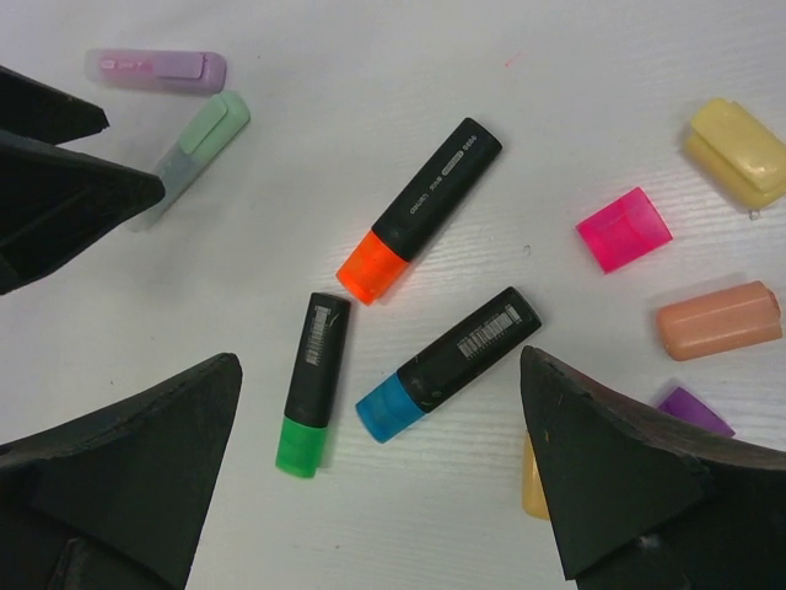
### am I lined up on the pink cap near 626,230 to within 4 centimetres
No

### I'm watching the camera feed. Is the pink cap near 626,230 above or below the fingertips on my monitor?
Above

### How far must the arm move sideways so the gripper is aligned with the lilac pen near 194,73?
11.4 centimetres left

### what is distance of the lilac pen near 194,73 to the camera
Roughly 28.7 centimetres

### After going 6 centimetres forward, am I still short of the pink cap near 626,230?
Yes

